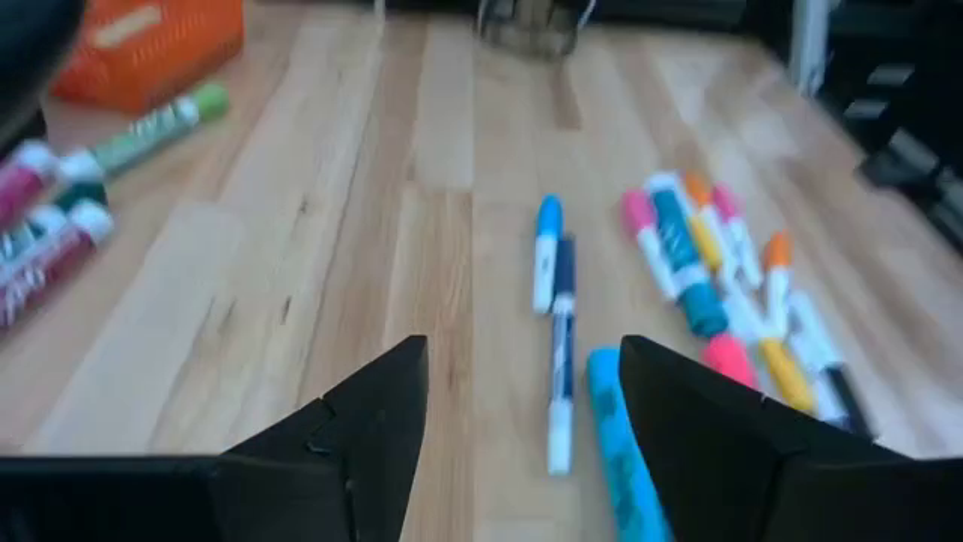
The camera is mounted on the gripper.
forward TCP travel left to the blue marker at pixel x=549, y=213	19.3 centimeters
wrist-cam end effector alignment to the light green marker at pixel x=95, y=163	23.9 centimeters to the left, then 2.1 centimeters up
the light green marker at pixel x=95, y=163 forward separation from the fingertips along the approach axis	19.0 centimeters
